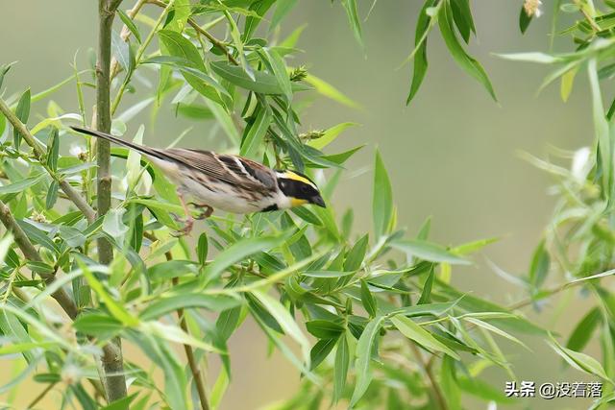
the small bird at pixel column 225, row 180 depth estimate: 81.9 centimeters
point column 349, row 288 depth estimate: 71.1 centimeters
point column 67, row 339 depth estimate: 57.4 centimeters
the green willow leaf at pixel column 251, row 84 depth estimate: 68.6 centimeters
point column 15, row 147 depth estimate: 67.9 centimeters
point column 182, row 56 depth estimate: 68.7 centimeters
